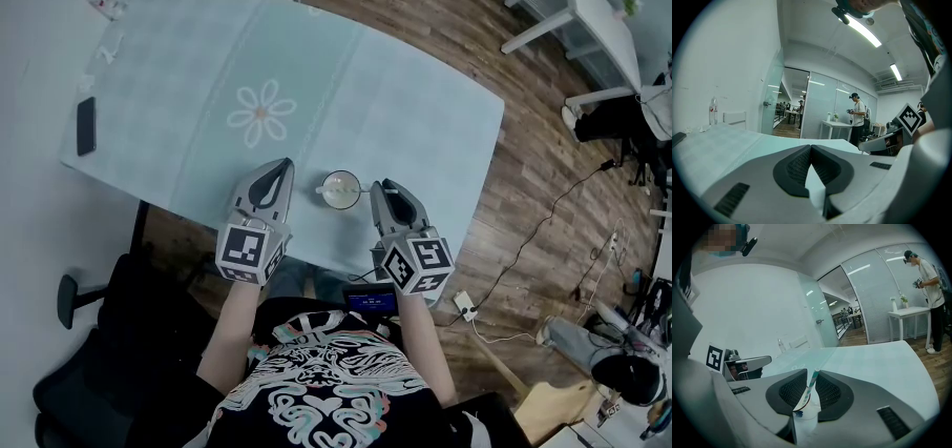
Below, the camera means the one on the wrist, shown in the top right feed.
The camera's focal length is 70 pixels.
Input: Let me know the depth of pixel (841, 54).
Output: 77.3 in.
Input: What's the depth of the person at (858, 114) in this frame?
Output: 61.4 in.
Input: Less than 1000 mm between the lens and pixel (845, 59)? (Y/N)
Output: N.
